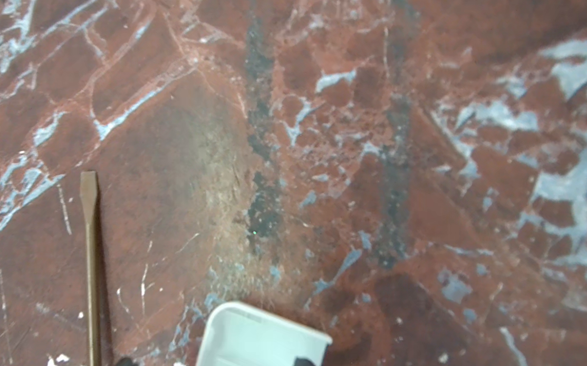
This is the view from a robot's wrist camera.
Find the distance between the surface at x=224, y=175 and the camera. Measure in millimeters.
Maybe 131 mm.
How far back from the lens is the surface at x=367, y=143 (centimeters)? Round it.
That's 13 cm.
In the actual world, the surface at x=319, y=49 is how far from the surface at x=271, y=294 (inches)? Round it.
Around 3 in, point to point.
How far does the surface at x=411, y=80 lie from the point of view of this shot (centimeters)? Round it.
Its depth is about 14 cm.
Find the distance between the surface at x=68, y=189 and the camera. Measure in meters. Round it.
Roughly 0.13 m from the viewpoint.
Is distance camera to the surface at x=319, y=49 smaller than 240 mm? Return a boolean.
True
